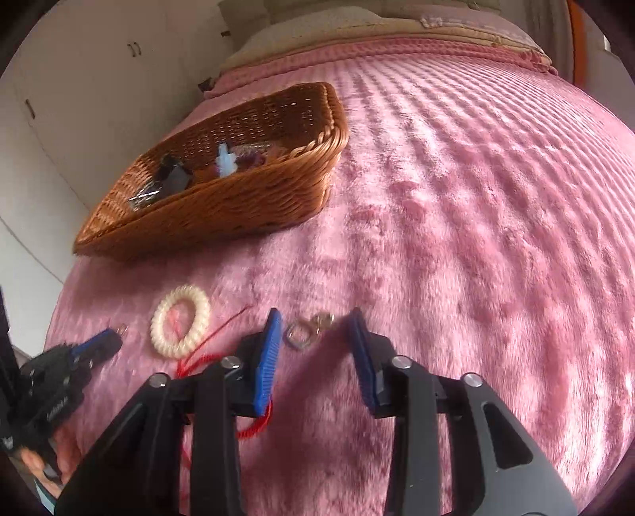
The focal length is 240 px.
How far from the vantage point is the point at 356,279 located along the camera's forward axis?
0.136m

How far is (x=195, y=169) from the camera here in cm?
27.4

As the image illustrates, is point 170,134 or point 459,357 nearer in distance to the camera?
point 459,357

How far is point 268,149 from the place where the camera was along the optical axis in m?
0.203

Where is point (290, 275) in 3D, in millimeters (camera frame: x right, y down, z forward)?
(-16, 11, 148)

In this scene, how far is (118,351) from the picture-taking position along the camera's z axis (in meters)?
0.146

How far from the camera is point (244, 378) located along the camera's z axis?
0.231 ft

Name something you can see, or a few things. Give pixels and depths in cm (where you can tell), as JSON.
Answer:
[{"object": "wicker basket", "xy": [238, 203], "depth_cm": 13.3}, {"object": "cream spiral bracelet", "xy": [181, 326]}, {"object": "red cord bracelet", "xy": [203, 357]}]

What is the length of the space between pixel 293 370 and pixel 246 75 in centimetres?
101.4

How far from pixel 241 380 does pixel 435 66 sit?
699 mm

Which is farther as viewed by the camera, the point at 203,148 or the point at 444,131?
the point at 203,148

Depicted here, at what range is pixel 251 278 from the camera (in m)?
0.155

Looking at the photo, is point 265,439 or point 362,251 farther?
point 362,251

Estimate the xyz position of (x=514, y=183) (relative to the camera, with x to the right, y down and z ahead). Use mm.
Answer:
(162, -61, 144)

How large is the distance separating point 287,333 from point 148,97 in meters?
1.727

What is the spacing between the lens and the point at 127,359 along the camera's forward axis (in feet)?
0.456

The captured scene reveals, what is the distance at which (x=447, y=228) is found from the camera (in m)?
0.139

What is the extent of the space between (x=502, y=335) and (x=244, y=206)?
159mm
